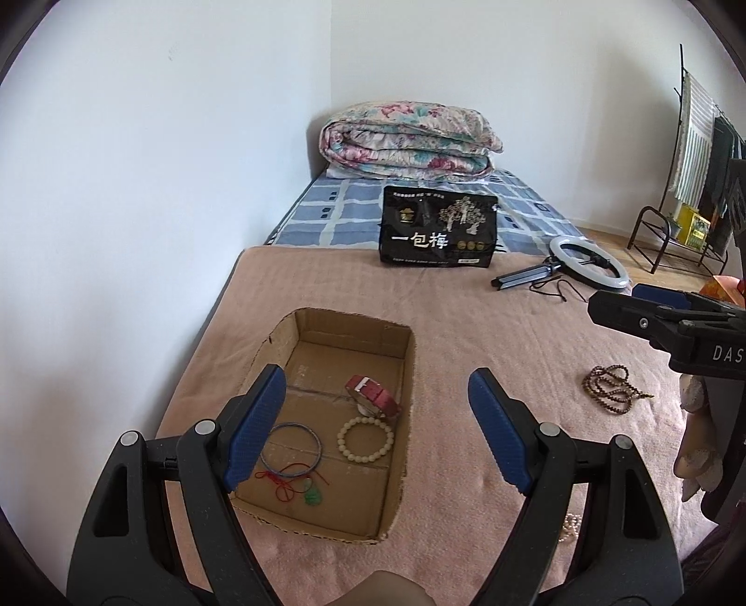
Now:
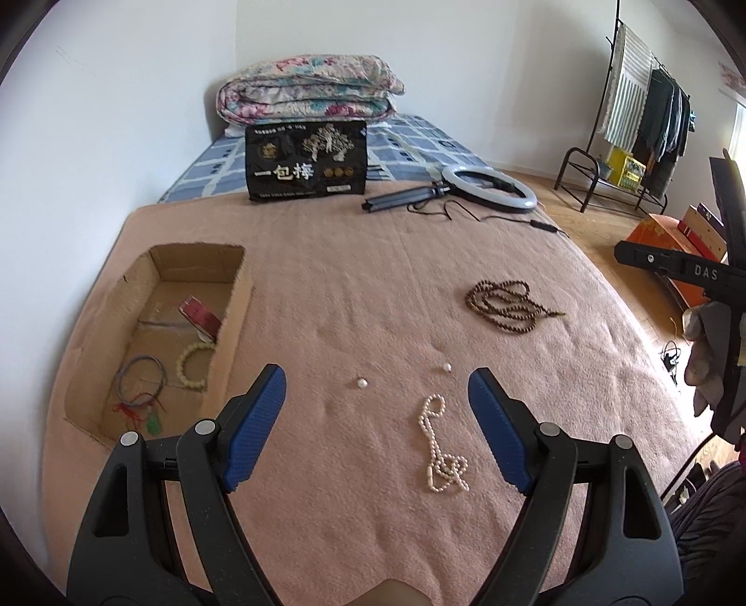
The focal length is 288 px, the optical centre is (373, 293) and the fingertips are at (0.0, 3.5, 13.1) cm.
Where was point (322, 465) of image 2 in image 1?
[479, 527]
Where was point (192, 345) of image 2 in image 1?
[354, 419]
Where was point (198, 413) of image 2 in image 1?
[368, 489]
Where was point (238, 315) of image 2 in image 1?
[407, 395]
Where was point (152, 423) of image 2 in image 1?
[311, 495]
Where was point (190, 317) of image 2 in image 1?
[368, 398]
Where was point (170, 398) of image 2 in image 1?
[331, 471]
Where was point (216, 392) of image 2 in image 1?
[401, 472]
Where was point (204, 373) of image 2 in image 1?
[373, 450]
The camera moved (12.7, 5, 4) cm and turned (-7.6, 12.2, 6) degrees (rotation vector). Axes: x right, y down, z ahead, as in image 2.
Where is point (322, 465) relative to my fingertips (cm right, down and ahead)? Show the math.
Same point in image 1: (479, 527)
Lens distortion: too large to triangulate
Estimated depth ≈ 21.5 cm
Right of the camera ≈ -4.5 cm
Down from the camera ≈ 15.0 cm
From the fingertips = (right, down, depth) − fingertips = (-4.5, 15.0, 21.5) − (0.0, 3.5, 13.1) = (-4.5, 11.5, 8.4) cm
Between the fingers? no
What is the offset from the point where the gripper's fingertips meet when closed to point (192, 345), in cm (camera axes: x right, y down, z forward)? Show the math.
Same point in image 1: (354, 419)
Lens distortion: too large to triangulate
Estimated depth ≈ 27.3 cm
Right of the camera ≈ -20.3 cm
Down from the camera ≈ 5.8 cm
From the fingertips = (right, down, depth) − fingertips = (-20.3, 5.8, 27.3) − (0.0, 3.5, 13.1) = (-20.3, 2.3, 14.2) cm
Between the fingers? no
